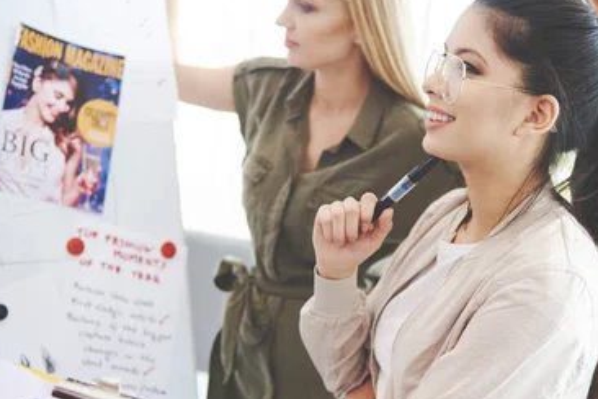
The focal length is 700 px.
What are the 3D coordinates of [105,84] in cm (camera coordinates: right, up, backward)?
(-33, 20, -124)

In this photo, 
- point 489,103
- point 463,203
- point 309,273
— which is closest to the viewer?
point 489,103

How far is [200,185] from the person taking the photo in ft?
11.3

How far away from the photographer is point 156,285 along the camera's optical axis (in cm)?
126

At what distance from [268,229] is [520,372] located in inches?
31.0

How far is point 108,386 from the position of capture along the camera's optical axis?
3.30 feet

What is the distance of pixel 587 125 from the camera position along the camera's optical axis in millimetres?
936

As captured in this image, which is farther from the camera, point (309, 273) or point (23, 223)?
point (309, 273)

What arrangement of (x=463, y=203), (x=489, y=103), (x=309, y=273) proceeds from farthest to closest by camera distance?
(x=309, y=273) > (x=463, y=203) > (x=489, y=103)

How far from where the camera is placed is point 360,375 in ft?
3.68

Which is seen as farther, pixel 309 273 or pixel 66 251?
pixel 309 273

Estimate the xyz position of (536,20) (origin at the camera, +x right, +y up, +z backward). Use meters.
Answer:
(0.31, 0.23, -0.90)

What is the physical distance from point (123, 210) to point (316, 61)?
0.50 meters

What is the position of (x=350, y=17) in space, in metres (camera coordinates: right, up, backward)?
(0.11, 0.37, -1.44)

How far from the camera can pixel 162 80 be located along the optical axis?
1308mm

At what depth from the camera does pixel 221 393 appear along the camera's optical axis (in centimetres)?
159

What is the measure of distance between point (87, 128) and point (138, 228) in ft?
0.63

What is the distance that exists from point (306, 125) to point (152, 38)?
15.3 inches

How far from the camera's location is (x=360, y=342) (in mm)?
1101

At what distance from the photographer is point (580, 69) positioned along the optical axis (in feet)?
2.98

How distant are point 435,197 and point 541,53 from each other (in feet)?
1.85

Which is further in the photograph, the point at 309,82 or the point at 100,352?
the point at 309,82

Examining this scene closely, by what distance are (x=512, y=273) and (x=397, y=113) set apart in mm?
684
